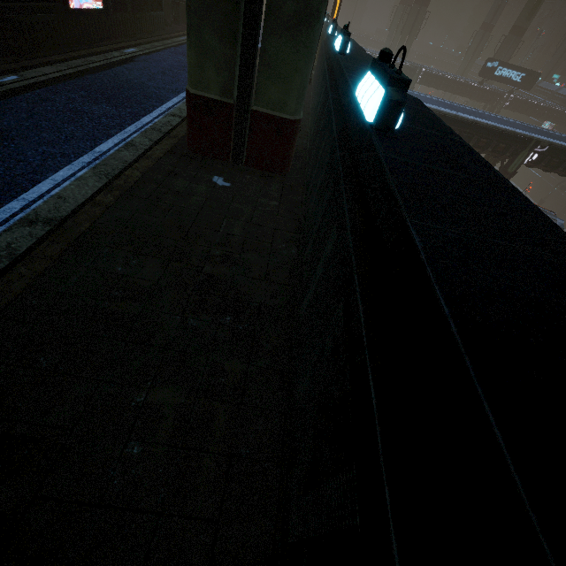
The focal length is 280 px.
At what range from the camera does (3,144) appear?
471cm

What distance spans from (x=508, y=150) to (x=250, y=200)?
863 inches

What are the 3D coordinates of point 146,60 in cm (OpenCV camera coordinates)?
(-501, -816, 1038)

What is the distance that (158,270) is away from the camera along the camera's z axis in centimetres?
354

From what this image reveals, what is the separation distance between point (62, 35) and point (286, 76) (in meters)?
9.07

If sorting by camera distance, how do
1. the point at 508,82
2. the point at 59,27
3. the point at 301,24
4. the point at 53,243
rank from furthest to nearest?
the point at 508,82, the point at 59,27, the point at 301,24, the point at 53,243

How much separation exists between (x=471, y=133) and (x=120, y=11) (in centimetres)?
2033

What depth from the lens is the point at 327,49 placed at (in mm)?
10477

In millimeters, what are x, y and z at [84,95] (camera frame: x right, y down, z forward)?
(-4821, -4541, 6871)

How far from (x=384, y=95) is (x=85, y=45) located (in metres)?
12.7

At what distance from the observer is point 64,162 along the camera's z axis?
4730mm

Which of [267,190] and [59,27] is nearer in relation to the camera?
[267,190]

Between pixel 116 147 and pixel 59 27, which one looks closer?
pixel 116 147

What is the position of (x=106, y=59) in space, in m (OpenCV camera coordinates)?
(-5.85, -7.41, 9.39)

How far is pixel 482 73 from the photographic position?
123ft

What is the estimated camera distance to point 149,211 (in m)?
4.30

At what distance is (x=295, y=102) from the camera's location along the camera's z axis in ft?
16.9

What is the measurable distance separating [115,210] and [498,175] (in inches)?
183

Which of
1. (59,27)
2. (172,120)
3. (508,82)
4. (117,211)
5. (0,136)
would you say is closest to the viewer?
(117,211)

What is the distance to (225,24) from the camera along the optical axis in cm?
450

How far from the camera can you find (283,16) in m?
4.38

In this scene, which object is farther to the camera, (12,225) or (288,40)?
(288,40)

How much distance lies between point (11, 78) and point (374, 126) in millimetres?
9036
